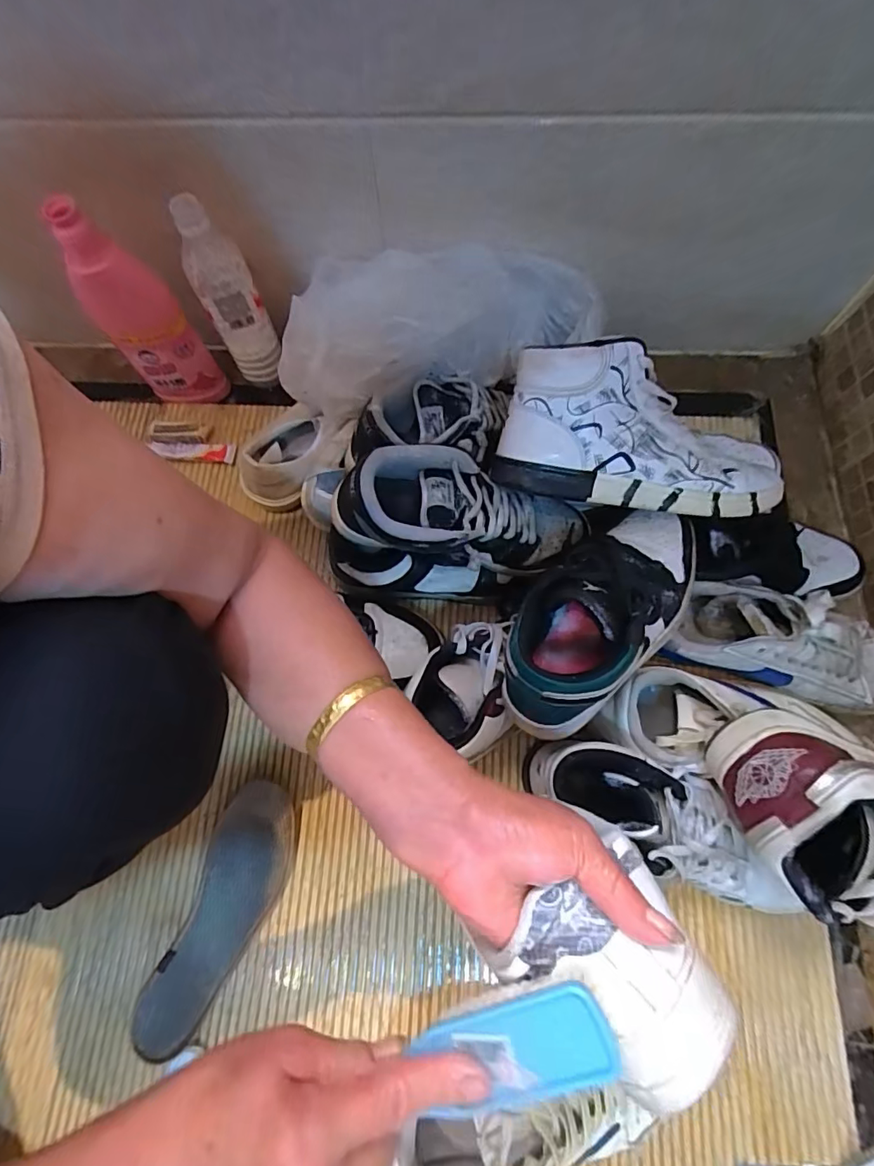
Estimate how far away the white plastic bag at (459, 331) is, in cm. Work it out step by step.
Opposite edges: (278, 372), (600, 294)
Actual size ≈ 36.8 cm
Apparent size = √((600 - 278)² + (372 - 294)²) = 331 px
Focal length ≈ 510 px
Depth = focal length × actual size / apparent size = 510 × 36.8 / 331 = 56.7 cm
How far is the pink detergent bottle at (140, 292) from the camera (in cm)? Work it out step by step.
Opposite edges: (44, 200), (221, 402)
Actual size ≈ 32.2 cm
Apparent size = √((221 - 44)² + (402 - 200)²) = 269 px
Depth = focal length × actual size / apparent size = 510 × 32.2 / 269 = 61.0 cm
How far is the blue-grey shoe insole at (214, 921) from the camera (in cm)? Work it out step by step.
Opposite edges: (281, 786), (153, 1063)
Actual size ≈ 29.4 cm
Apparent size = √((281 - 153)² + (1063 - 786)²) = 305 px
Depth = focal length × actual size / apparent size = 510 × 29.4 / 305 = 49.2 cm
